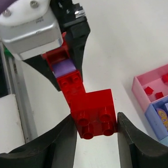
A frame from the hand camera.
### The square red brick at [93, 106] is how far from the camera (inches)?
It's 5.2 inches away.

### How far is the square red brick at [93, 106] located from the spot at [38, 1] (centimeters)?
My estimate is 8.7 centimeters.

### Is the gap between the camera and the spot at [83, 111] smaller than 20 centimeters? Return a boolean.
True

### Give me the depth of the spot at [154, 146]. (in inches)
The depth is 2.8 inches.

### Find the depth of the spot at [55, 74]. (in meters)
It's roughly 0.255 meters from the lens.

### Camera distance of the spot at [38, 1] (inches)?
It's roughly 5.3 inches from the lens.

